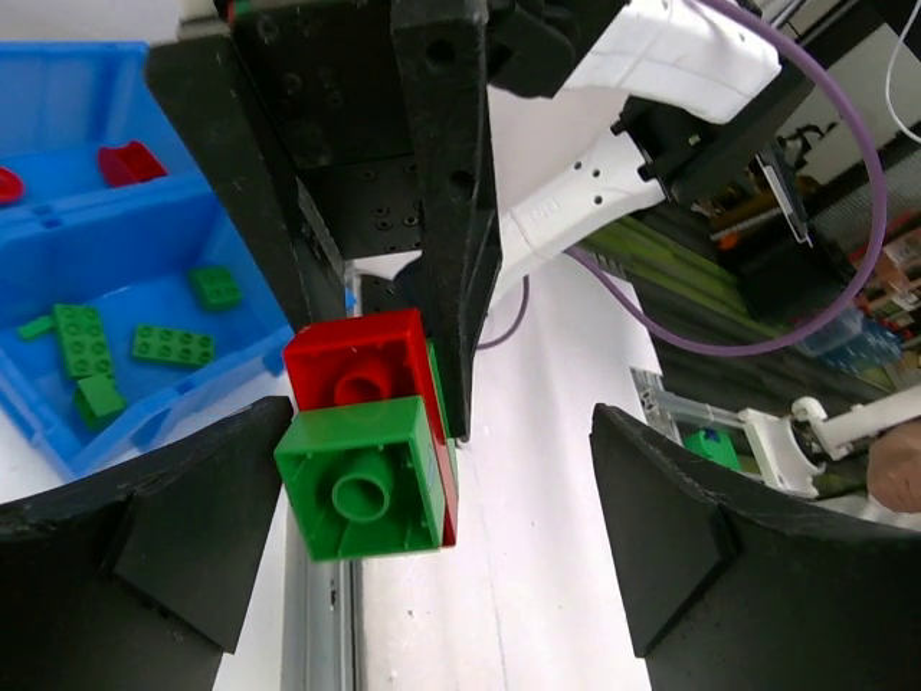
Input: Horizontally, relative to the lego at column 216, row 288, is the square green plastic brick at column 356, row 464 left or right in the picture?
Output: Right.
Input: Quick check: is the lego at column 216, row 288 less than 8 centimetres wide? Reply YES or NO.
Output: YES.
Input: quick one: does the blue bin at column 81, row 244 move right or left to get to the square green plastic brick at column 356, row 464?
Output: Right.
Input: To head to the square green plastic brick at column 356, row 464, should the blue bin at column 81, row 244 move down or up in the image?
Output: Down.
